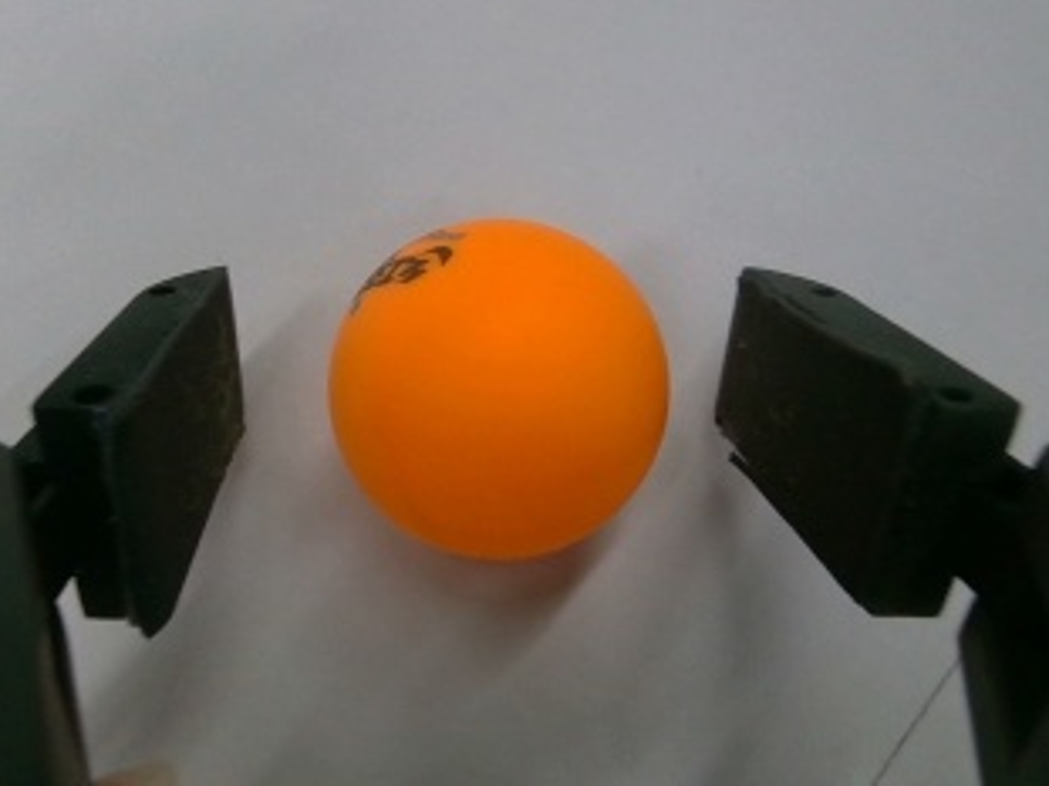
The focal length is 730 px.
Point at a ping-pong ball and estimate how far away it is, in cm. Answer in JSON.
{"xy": [497, 389], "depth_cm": 7.2}
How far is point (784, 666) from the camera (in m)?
0.098
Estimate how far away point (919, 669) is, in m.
0.099
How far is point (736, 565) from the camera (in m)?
0.102
